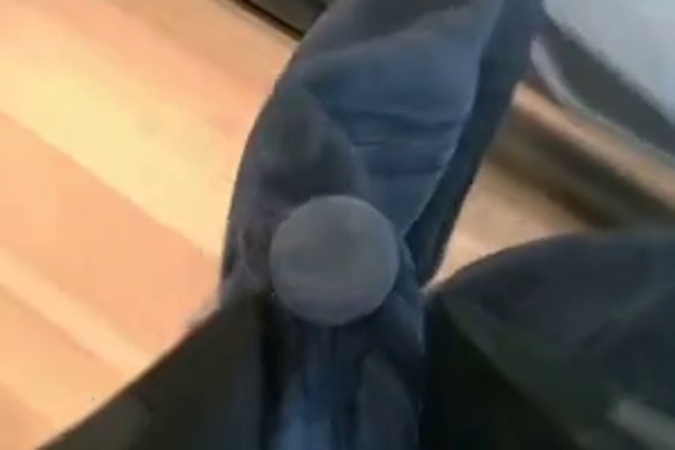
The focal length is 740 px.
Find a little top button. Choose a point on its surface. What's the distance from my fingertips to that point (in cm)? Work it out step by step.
Where the fingertips would meet: pixel (341, 356), depth ≈ 10.9 cm
Little top button: pixel (336, 241), depth ≈ 9.6 cm
Ahead = object depth - fingertip depth = 9.6 - 10.9 = -1.3 cm
Right of the fingertips ≈ -0.2 cm
Down from the fingertips ≈ -1.7 cm
Total distance = sqrt(ahead^2 + right^2 + down^2) = sqrt((-1.3)^2 + (-0.2)^2 + (-1.7)^2) = 2.1 cm
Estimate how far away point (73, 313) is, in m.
0.310
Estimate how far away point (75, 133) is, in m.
0.325
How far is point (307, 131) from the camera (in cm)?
11.5
